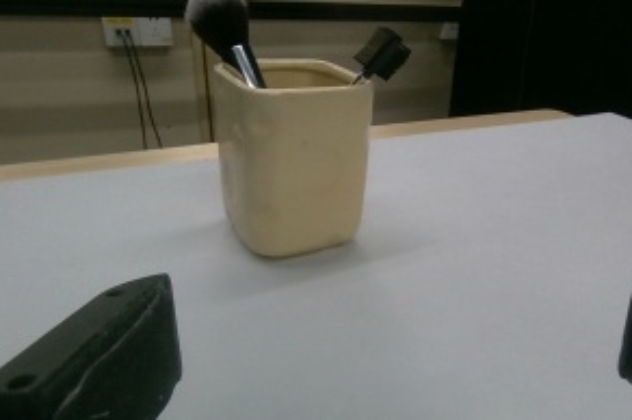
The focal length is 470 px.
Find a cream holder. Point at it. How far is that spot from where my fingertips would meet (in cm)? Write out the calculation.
Where the fingertips would meet: pixel (396, 286), depth ~ 11.2 cm
Cream holder: pixel (293, 156), depth ~ 26.5 cm
Forward = object depth - fingertip depth = 26.5 - 11.2 = 15.3 cm
Right of the fingertips ~ -4.4 cm
Down from the fingertips ~ -6.4 cm
Distance = sqrt(forward**2 + right**2 + down**2) = sqrt(15.3**2 + (-4.4)**2 + (-6.4)**2) = 17.2 cm
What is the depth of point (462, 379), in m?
0.230
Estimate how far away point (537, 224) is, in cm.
37.9
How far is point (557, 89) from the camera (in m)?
1.413
